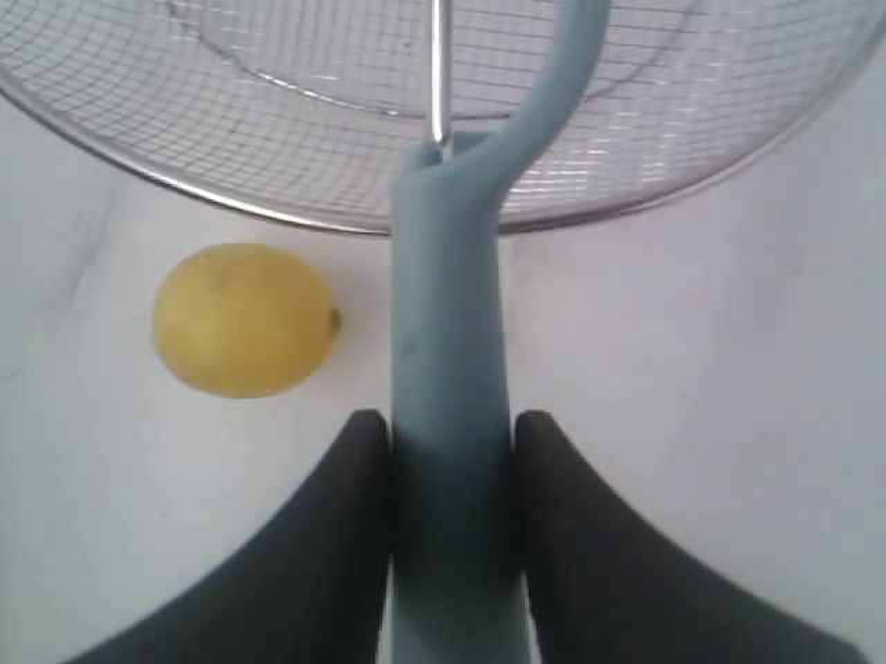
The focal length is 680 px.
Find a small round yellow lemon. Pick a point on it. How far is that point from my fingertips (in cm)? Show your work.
Where the fingertips would meet: at (450, 493), depth ≈ 12.0 cm
Small round yellow lemon: at (247, 318), depth ≈ 23.0 cm
Forward = object depth - fingertip depth = 23.0 - 12.0 = 11.0 cm
Right of the fingertips ≈ -6.7 cm
Down from the fingertips ≈ -2.8 cm
Straight-line distance = √(forward² + right² + down²) = √(11.0² + (-6.7)² + (-2.8)²) = 13.2 cm
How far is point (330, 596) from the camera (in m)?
0.069
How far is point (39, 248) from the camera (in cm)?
29.2
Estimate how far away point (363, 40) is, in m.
0.263
